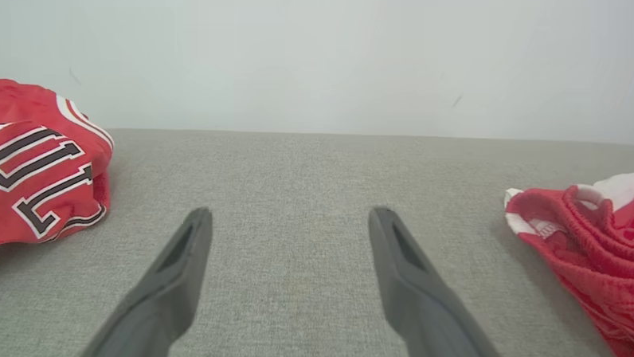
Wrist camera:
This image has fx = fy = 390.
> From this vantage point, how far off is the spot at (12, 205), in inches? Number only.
8
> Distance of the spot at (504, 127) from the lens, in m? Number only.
0.64
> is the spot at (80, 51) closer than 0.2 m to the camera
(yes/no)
no
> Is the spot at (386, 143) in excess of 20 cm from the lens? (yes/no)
yes
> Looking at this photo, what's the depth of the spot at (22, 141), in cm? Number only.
23
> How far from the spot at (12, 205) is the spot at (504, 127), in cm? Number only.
65
